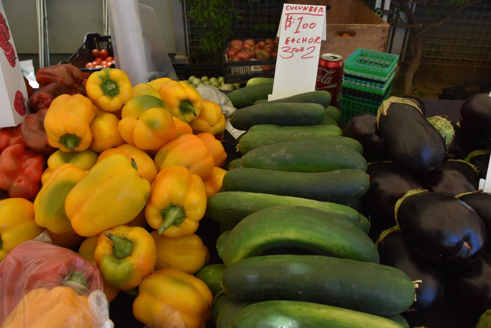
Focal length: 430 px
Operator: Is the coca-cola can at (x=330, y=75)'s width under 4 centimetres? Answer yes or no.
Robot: No.
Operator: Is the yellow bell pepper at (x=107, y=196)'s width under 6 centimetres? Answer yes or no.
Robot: No.
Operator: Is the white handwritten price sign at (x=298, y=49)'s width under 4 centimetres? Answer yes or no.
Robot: No.
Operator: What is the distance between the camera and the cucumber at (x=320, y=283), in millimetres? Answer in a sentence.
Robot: Measured from the camera, the cucumber at (x=320, y=283) is 495 millimetres away.
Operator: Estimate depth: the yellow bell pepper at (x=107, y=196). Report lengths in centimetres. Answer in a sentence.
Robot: The yellow bell pepper at (x=107, y=196) is at a depth of 56.2 centimetres.
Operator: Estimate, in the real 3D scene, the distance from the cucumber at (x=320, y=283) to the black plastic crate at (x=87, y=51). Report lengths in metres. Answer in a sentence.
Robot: A straight line from the cucumber at (x=320, y=283) to the black plastic crate at (x=87, y=51) would be 1.394 metres long.
